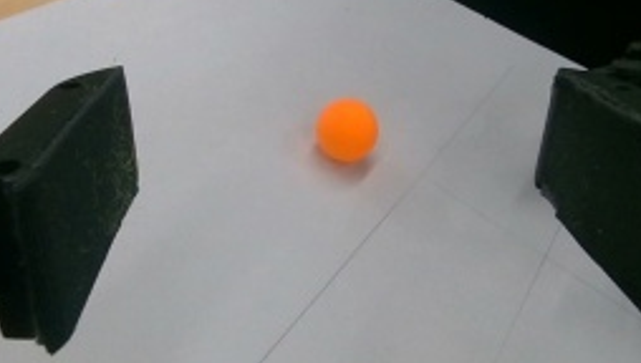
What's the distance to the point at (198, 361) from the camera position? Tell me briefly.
10.1 inches from the camera.

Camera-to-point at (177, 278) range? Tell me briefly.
About 11.1 inches.

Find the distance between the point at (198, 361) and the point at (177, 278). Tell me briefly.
Around 1.8 inches, point to point.

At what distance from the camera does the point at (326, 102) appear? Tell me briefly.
It's about 15.9 inches away.

